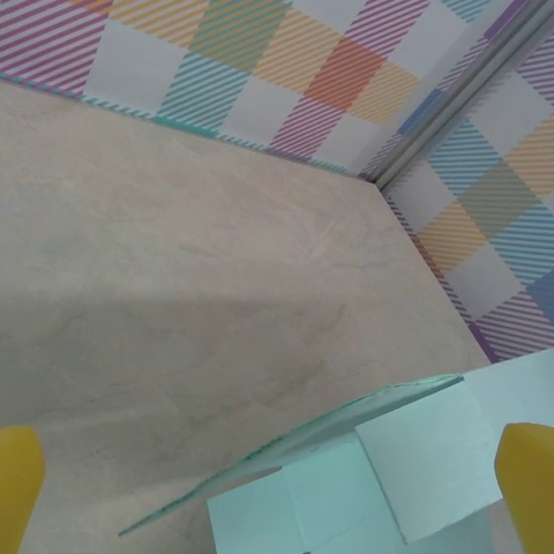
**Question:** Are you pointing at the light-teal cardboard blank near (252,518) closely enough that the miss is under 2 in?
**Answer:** No.

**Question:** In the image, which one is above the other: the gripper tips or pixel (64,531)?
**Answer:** The gripper tips.

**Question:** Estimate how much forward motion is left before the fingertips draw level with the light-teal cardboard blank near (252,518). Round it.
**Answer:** 6 cm.

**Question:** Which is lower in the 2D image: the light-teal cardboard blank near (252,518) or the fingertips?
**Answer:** The light-teal cardboard blank near (252,518).

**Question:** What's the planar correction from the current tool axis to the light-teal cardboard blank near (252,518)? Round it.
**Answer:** Left by 1 cm, down by 11 cm.

